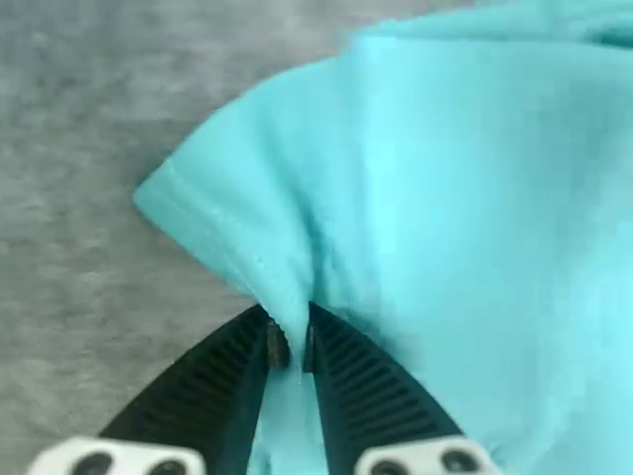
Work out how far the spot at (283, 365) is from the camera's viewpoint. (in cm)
about 12.0 cm
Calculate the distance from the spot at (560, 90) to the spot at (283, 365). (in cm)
about 9.3 cm
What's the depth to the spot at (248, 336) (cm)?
about 10.8 cm
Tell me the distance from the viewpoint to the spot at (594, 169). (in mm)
about 101 mm
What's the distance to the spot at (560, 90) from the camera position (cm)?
about 9.3 cm
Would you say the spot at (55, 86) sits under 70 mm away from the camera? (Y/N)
N
